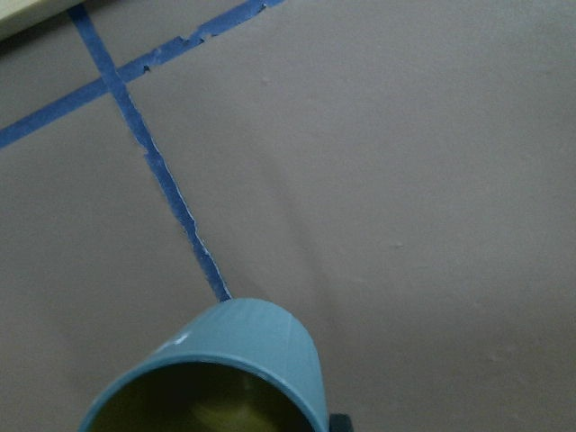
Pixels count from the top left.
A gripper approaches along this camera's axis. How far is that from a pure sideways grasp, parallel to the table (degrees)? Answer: 86°
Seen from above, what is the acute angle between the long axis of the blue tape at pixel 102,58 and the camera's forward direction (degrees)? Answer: 29°
